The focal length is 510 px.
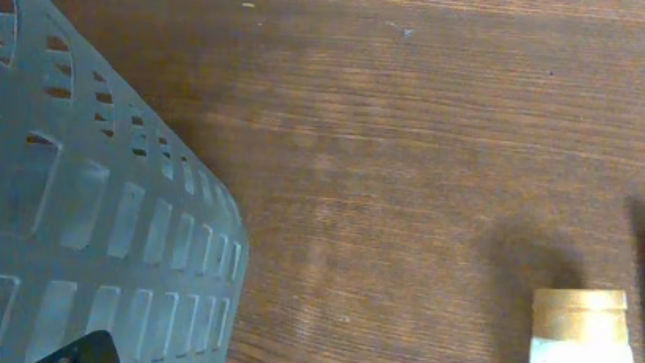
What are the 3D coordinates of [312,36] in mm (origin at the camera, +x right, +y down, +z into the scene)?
(-6, -108, 384)

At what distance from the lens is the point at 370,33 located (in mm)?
372

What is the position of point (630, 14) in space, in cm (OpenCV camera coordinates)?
(21.1, -11.5, 32.6)

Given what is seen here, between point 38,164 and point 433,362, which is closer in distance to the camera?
point 38,164

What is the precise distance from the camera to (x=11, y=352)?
0.145m

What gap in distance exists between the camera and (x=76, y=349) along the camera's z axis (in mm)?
89

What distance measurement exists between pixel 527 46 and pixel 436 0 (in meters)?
0.075

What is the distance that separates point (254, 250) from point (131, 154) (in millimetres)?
167

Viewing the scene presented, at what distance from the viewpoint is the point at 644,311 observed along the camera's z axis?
0.903ft

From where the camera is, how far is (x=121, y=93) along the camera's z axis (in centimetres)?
19.3

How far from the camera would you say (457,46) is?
0.352 meters

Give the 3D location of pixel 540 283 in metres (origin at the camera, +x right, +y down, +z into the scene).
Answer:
(0.131, 0.062, 0.295)

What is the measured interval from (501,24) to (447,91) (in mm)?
64

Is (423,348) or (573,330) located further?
(423,348)

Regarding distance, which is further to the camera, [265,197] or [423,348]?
[265,197]

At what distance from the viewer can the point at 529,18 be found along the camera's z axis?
13.55 inches

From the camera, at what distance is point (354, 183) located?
34.3 cm

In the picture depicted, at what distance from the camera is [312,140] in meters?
0.360

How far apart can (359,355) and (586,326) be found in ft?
0.435

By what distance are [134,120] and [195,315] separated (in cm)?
11.4

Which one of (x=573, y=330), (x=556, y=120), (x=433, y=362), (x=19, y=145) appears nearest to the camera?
(x=19, y=145)

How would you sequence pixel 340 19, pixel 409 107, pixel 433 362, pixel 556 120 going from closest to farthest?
1. pixel 433 362
2. pixel 556 120
3. pixel 409 107
4. pixel 340 19

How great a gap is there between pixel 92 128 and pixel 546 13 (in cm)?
30.4
